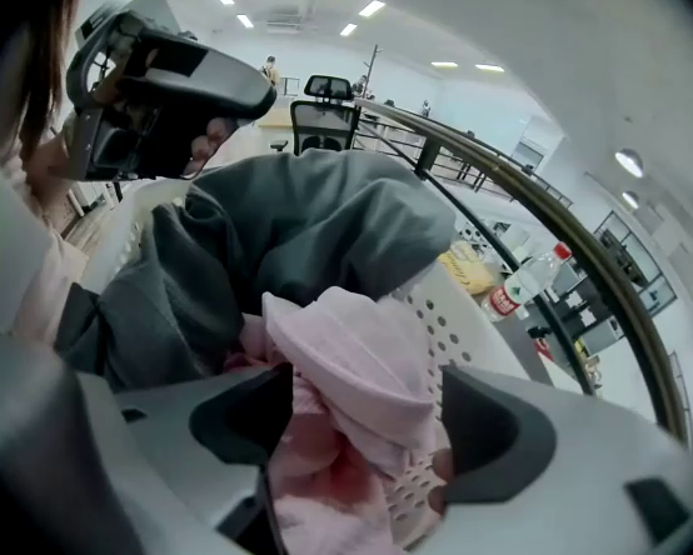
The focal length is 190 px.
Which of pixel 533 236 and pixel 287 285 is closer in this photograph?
pixel 287 285

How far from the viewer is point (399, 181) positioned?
175 millimetres

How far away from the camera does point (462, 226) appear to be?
3660 millimetres

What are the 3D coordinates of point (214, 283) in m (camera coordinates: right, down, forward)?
(-0.111, 0.005, 0.145)

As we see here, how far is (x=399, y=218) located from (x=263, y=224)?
0.132 meters

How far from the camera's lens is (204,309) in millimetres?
131

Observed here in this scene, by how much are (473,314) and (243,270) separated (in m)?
0.199

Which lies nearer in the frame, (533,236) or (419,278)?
(419,278)

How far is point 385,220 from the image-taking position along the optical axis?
0.479 feet

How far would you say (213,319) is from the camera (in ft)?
0.437

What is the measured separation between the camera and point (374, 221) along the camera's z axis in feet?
0.488

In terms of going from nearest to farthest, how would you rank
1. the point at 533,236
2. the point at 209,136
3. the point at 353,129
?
the point at 209,136 < the point at 353,129 < the point at 533,236

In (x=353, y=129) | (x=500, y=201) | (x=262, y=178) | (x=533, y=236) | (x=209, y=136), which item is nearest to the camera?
(x=209, y=136)

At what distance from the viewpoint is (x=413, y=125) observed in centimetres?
81.5

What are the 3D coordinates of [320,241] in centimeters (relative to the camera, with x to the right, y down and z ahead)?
(-2.2, -3.0, 16.0)

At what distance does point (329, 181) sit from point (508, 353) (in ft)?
0.708

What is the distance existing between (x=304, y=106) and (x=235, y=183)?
1.495 meters

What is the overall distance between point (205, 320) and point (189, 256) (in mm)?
53

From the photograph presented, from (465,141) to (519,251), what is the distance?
768.3cm

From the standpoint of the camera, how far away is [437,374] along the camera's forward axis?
145mm

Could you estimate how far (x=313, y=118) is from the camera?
1.160m

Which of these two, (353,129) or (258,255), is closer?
(258,255)

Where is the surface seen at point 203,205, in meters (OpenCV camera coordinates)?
(-0.135, -0.066, 0.150)
